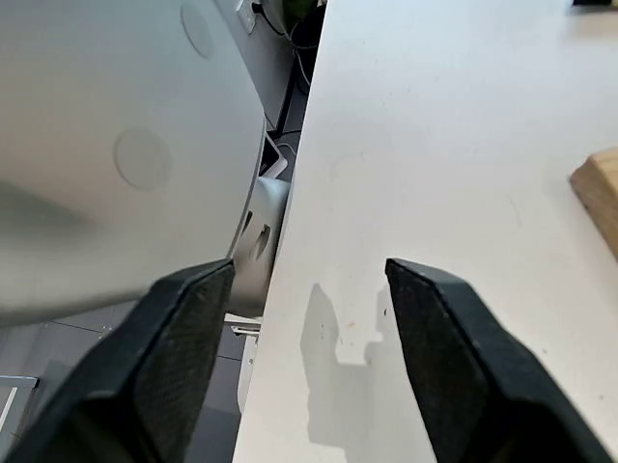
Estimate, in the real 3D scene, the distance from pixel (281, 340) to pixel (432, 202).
4.8 in.
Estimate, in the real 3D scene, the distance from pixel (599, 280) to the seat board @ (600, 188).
1.7 in.
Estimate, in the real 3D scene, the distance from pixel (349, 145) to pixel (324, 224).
2.7 in.
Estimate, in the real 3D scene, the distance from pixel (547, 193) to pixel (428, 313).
5.4 in.
